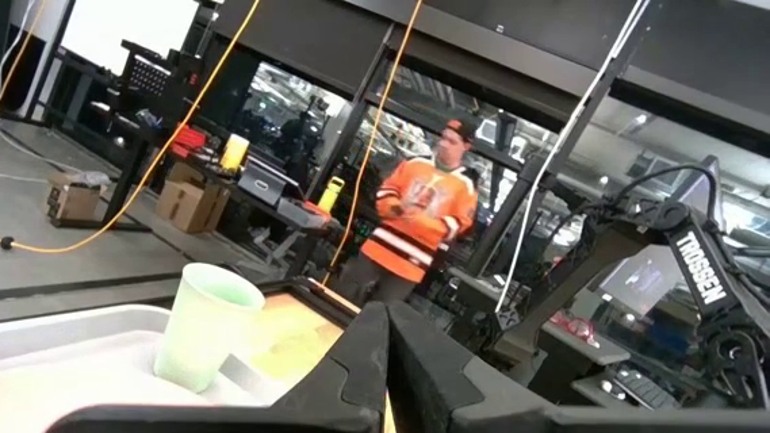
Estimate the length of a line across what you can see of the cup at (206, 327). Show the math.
Actual size ≈ 11.8 cm
Opposite edges: (182, 386), (230, 271)
Apparent size = √((230 − 182)² + (386 − 271)²) = 125 px
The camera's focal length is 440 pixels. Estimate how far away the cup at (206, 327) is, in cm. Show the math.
Depth = focal length × actual size ÷ apparent size = 440 × 11.8 ÷ 125 = 41.5 cm
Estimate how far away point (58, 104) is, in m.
3.447
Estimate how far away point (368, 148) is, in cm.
333.1
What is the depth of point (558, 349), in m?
1.066
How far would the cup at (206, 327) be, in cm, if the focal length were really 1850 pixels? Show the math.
Depth = focal length × actual size ÷ apparent size = 1850 × 11.8 ÷ 125 = 174.6 cm
